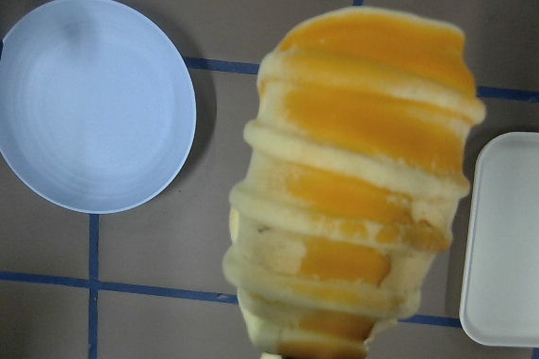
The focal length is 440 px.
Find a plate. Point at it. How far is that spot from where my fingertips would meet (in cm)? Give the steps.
Where the fingertips would meet: pixel (314, 358), depth ≈ 16.0 cm
Plate: pixel (92, 106), depth ≈ 43.5 cm
Forward = object depth − fingertip depth = 43.5 − 16.0 = 27.5 cm
Right of the fingertips ≈ -20.0 cm
Down from the fingertips ≈ -15.2 cm
Total distance = √(forward² + right² + down²) = √(27.5² + (-20.0)² + (-15.2)²) = 37.2 cm
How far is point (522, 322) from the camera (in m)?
0.47
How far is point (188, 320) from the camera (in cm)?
47.8
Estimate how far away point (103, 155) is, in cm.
44.5
